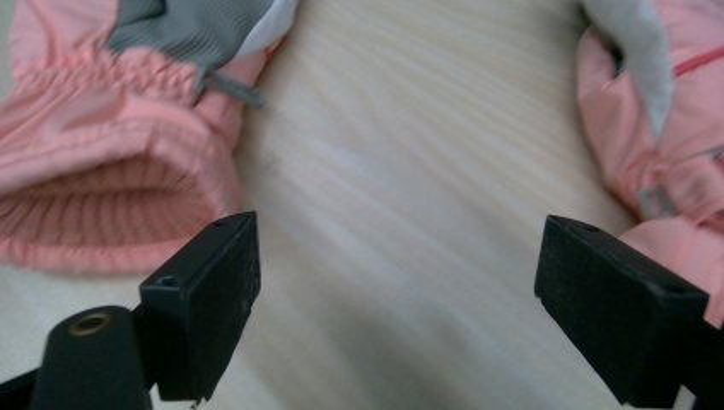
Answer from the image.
**Question:** how far away is pixel (248, 333) from the camera in this shot
I need it in centimeters.
**Answer:** 13.2

**Question:** I'd like the distance from the camera to pixel (545, 64). I need it in centimeters.
**Answer:** 19.5

**Question:** How far away from the viewer does pixel (598, 238) sit? I need it in centimeters.
**Answer:** 7.8

**Question:** What's farther from the viewpoint: pixel (625, 108) or pixel (222, 315)?
**Answer:** pixel (625, 108)

**Question:** Tell me the distance from the viewpoint to pixel (156, 253). I need it in centimeters.
**Answer:** 13.1

